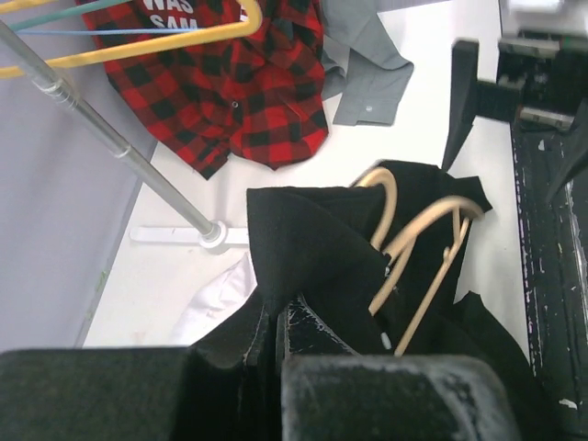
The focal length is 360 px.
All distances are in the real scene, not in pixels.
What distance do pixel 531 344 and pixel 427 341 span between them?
5.45 inches

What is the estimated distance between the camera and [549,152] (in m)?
0.53

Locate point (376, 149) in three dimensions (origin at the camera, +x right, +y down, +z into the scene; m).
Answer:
(0.135, -0.130, 0.624)

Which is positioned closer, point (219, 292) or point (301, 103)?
point (219, 292)

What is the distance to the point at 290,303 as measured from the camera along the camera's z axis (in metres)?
0.11

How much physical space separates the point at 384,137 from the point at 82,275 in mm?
621

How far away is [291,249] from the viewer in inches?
4.57

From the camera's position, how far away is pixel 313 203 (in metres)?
0.12

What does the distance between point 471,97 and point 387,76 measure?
37.3cm

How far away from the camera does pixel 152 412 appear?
0.03 metres

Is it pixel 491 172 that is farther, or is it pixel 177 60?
pixel 177 60

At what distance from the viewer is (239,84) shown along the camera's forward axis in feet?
2.22

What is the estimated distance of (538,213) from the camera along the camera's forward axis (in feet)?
1.63

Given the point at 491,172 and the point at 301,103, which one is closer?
the point at 491,172

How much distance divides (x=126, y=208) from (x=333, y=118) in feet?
1.54

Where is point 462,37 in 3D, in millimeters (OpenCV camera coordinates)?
(311, -354, 671)

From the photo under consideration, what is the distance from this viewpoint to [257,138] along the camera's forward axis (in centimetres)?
68.8
